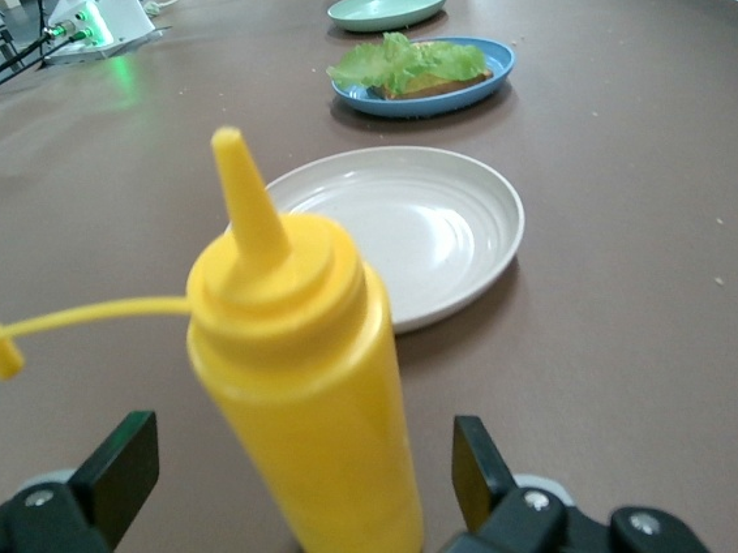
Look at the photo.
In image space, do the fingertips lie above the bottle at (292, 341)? no
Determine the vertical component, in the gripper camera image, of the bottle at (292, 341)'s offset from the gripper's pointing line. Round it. up: 5 centimetres
